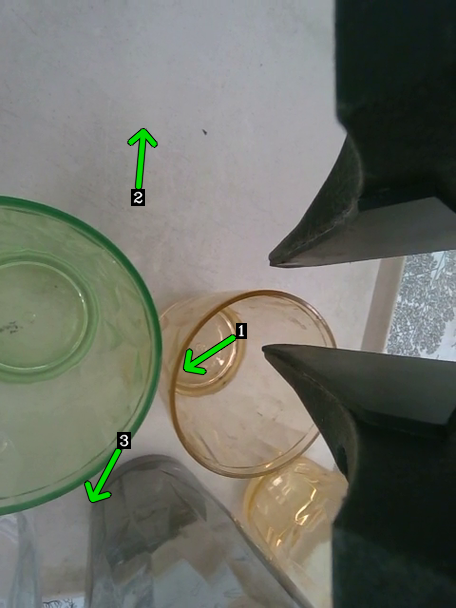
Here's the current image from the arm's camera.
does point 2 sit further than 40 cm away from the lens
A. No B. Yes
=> A
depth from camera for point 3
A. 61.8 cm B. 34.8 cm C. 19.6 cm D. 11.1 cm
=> C
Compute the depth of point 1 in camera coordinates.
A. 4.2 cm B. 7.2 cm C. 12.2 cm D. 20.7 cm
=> D
